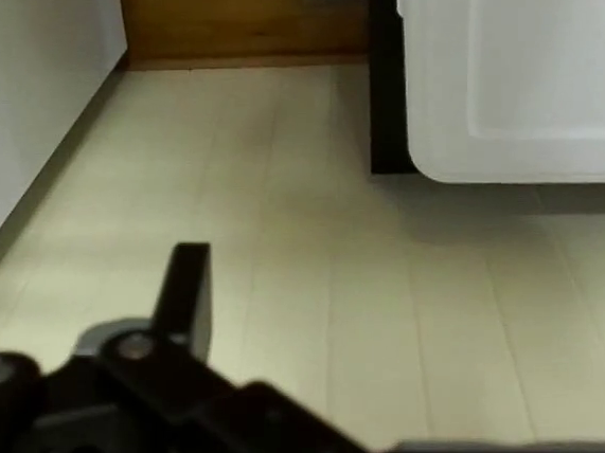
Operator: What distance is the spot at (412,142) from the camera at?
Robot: About 75.4 centimeters.
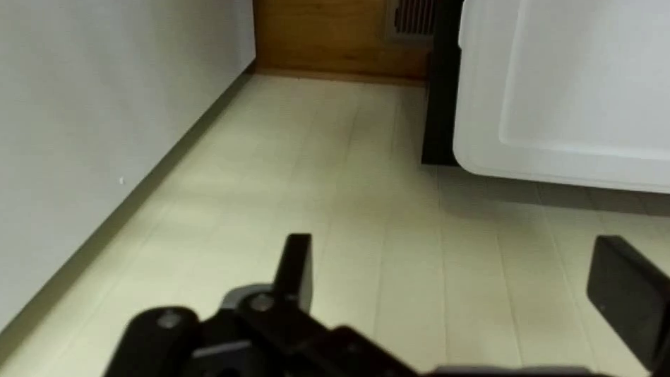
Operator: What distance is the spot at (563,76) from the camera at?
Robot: About 60.5 centimeters.
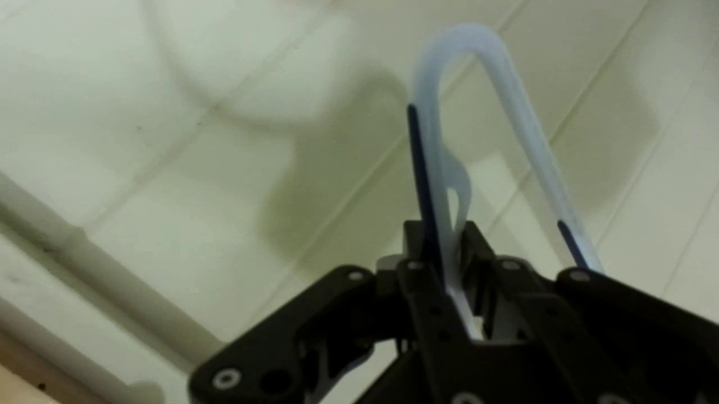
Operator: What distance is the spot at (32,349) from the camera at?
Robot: About 15.0 centimeters.
